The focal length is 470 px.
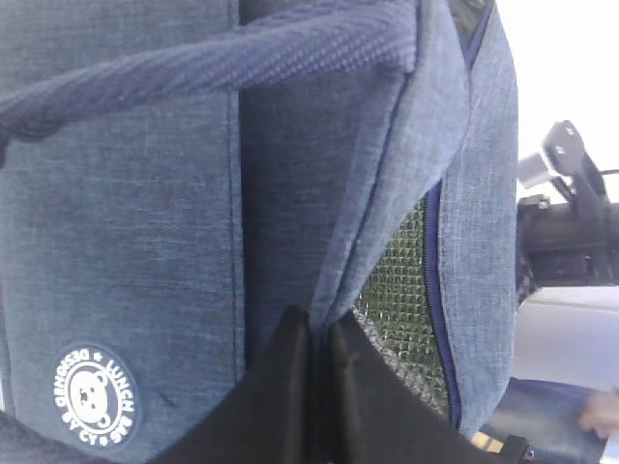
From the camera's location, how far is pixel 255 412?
0.241 feet

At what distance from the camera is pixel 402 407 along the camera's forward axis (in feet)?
0.248

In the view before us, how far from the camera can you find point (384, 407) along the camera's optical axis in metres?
0.075

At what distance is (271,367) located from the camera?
8.8cm

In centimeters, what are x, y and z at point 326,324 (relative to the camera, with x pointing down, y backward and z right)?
(2.4, -10.4, 0.4)

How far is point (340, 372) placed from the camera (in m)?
0.090

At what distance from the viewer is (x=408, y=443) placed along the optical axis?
0.215 ft

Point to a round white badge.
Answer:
[94, 397]

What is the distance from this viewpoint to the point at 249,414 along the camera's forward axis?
7.3cm

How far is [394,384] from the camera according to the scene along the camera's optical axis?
3.26 inches
